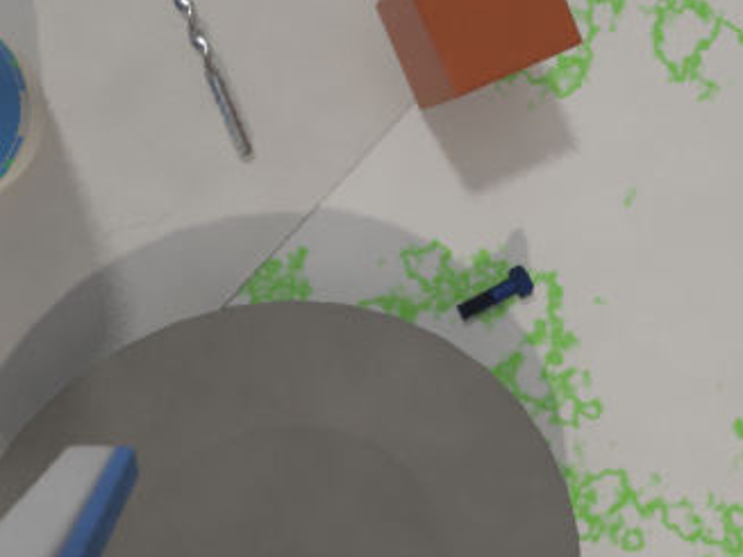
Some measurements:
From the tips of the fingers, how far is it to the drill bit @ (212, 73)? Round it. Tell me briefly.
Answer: Something like 7 inches.
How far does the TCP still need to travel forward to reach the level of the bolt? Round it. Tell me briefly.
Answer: 6 inches in the pointing direction.
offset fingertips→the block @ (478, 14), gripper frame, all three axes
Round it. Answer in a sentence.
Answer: Shift 0 inches left, 1 inch up and 5 inches forward.
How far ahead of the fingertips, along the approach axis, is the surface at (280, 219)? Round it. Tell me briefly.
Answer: Close to 6 inches.
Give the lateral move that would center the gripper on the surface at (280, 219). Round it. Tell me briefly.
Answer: Should be 3 inches left.
